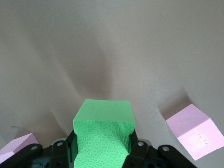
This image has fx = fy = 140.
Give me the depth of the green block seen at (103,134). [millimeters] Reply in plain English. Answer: The estimated depth of the green block seen at (103,134) from the camera is 129 millimeters.
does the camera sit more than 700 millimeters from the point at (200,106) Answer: nope
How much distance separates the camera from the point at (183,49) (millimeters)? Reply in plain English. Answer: In this image, the depth of the point at (183,49) is roughly 247 millimeters.
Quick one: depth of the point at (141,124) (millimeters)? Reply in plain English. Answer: From the lens, the point at (141,124) is about 292 millimeters away.
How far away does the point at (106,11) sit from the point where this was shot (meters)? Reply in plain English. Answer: From the viewpoint of this photo, the point at (106,11) is 0.238 meters away.
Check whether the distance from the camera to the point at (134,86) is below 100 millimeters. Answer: nope
